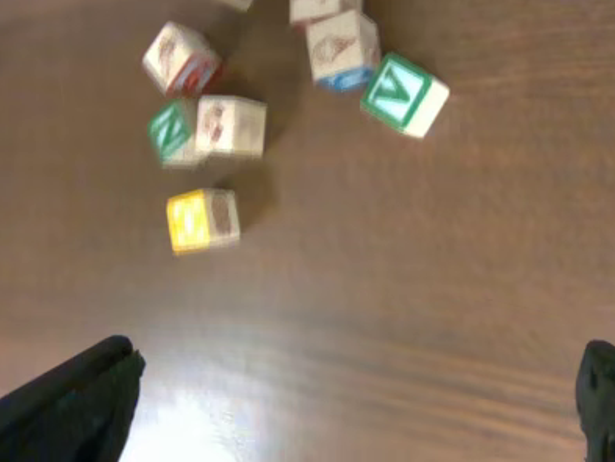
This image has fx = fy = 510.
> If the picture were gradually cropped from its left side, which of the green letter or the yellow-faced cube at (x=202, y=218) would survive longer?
the green letter
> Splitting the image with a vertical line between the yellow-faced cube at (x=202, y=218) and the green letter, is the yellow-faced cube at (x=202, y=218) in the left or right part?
left
